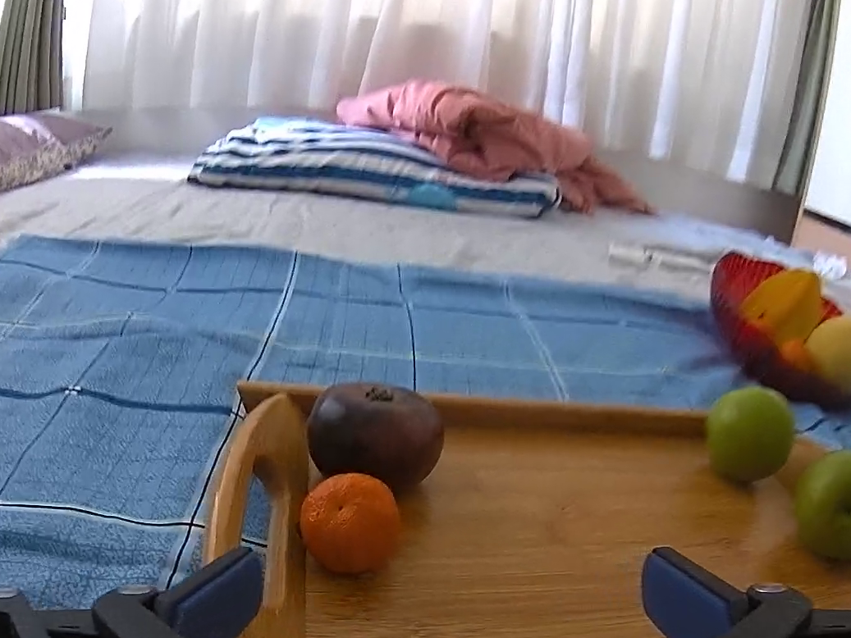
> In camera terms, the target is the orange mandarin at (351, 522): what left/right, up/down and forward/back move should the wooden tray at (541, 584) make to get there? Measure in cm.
Left 7.5 centimeters, then up 3.2 centimeters, then back 2.5 centimeters.
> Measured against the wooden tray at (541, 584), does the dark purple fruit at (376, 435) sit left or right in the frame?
Left.
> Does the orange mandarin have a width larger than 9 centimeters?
No.
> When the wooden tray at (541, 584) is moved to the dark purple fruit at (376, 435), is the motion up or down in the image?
Up.
